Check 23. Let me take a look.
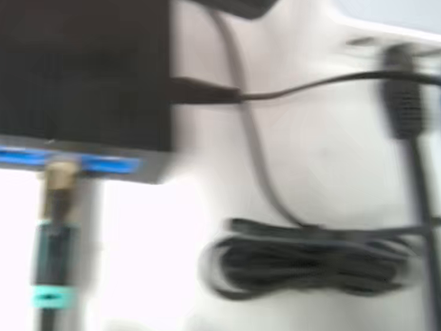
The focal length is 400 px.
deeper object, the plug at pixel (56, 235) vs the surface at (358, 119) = surface at (358, 119)
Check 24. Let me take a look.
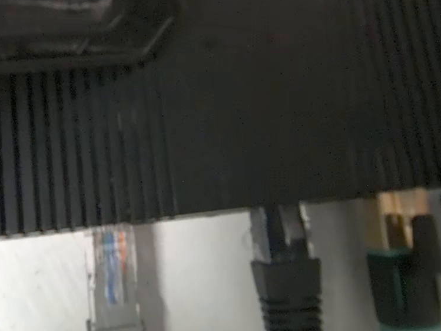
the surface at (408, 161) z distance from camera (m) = 0.100
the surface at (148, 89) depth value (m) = 0.085
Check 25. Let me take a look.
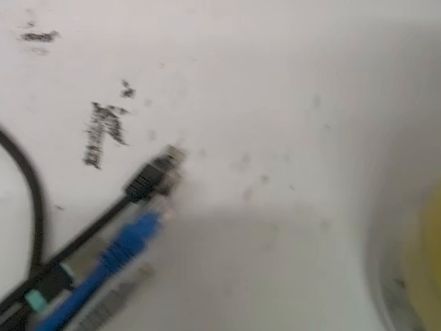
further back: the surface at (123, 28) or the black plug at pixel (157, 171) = surface at (123, 28)
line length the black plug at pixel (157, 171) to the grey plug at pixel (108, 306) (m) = 0.074
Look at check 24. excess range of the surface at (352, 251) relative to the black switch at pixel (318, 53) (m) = 0.023
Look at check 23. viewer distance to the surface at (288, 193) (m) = 0.156
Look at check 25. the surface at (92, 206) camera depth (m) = 0.215
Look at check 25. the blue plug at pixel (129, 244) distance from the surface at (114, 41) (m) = 0.159
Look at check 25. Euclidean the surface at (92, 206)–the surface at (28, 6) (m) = 0.168
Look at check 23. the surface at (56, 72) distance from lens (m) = 0.110
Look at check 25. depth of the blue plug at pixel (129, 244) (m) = 0.184
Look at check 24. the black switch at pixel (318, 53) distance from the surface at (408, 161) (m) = 0.029
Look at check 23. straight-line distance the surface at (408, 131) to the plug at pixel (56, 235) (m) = 0.136
